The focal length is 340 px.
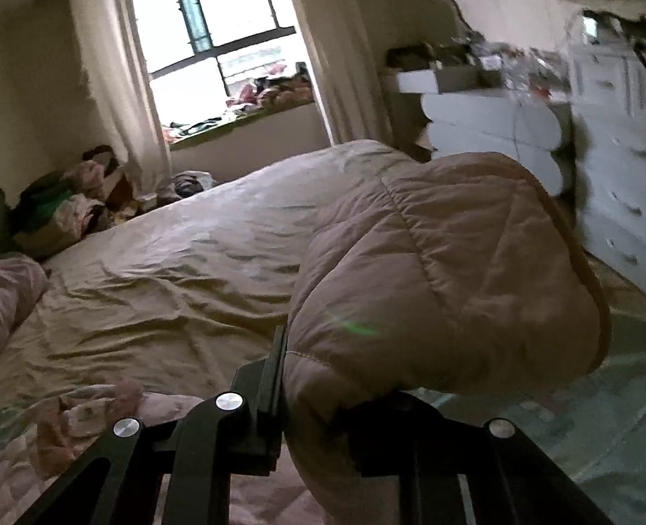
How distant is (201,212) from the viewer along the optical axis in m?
1.220

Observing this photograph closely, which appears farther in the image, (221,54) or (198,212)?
(221,54)

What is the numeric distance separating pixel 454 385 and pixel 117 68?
109.97 inches

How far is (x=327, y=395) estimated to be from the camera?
0.076 metres

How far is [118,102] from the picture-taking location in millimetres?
1946

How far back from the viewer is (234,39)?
2575 mm

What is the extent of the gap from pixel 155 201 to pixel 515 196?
7.731 ft

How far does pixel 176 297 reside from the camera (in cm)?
68.5

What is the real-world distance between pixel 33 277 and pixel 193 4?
288.6 centimetres

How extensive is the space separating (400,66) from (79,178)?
237.5cm

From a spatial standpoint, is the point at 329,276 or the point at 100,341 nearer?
the point at 329,276

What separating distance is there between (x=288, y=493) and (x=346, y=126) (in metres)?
2.480

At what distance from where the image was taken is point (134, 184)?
2.158 meters

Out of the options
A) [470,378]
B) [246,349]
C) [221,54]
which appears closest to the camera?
[470,378]

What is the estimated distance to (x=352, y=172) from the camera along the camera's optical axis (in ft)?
3.564

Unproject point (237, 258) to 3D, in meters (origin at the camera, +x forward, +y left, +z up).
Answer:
(0.767, 0.199, 0.009)

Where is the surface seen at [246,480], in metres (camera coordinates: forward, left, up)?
(0.263, 0.070, -0.207)

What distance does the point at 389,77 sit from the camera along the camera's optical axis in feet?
7.180

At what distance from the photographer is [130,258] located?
1.026 m

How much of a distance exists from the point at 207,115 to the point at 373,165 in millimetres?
2218

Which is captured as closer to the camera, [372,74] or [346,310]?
[346,310]

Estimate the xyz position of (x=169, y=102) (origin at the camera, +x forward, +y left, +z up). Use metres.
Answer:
(2.697, 1.464, 1.519)

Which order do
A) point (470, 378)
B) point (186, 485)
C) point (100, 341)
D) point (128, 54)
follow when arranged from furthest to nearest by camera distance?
point (128, 54)
point (100, 341)
point (470, 378)
point (186, 485)
